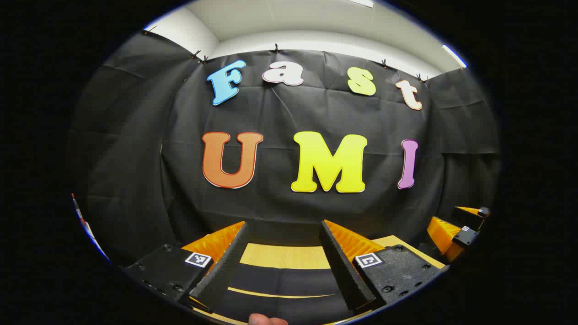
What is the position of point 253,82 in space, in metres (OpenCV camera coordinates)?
(-0.185, -0.471, 0.637)

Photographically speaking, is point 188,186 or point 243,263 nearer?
point 243,263

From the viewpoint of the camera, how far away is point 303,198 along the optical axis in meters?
0.58

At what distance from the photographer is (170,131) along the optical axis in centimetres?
58.2

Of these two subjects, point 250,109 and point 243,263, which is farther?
point 250,109

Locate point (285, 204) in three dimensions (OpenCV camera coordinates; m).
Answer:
(-0.014, 0.196, 0.577)

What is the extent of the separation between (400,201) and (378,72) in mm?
926

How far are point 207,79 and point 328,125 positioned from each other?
775 mm

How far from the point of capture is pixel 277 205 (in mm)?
576

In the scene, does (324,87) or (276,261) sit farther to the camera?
(324,87)

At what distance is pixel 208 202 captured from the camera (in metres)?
0.57

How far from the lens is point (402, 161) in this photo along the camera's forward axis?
572 mm

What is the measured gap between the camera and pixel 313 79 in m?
0.65

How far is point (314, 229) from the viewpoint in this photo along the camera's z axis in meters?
0.58

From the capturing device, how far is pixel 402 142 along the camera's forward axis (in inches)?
22.94

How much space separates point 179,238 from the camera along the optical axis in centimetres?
56.0

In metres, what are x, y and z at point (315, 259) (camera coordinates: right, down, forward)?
(0.111, 0.464, 0.480)

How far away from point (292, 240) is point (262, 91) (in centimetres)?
81.4

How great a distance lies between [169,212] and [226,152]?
0.53 meters

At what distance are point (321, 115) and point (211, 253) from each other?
0.66 metres

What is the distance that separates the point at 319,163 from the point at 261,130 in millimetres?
295
